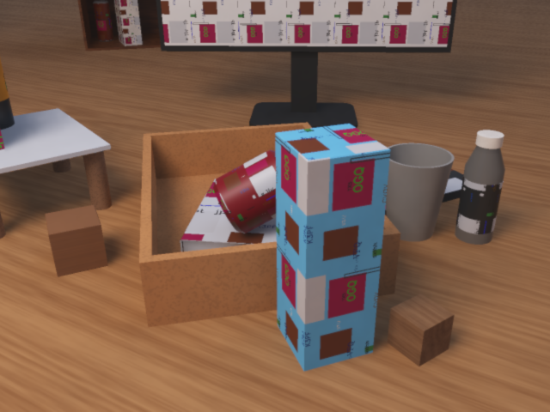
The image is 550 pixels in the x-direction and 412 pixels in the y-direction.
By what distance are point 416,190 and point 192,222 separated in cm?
27.3

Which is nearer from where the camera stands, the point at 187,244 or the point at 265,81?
the point at 187,244

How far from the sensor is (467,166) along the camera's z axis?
0.659 metres

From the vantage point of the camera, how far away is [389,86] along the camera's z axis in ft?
4.611

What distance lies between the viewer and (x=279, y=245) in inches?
19.55

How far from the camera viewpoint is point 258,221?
2.031 ft

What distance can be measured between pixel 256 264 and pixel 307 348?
102 millimetres

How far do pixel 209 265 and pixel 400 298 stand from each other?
208mm

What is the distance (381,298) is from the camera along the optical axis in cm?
58.6

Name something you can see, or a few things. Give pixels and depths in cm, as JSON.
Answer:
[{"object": "bottle", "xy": [481, 190], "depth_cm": 65.3}, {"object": "cube", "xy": [76, 240], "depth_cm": 62.1}]

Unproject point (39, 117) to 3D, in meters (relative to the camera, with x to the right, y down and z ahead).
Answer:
(-0.364, -0.138, 0.859)

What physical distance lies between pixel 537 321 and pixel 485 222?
15.6cm

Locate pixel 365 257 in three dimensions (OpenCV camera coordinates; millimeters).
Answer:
(76, 43, 457)

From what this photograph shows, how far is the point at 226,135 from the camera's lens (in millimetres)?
864

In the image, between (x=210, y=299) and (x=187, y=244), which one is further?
(x=187, y=244)

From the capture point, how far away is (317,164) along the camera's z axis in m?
0.404

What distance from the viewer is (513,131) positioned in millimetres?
1075

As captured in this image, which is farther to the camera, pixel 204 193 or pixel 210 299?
pixel 204 193
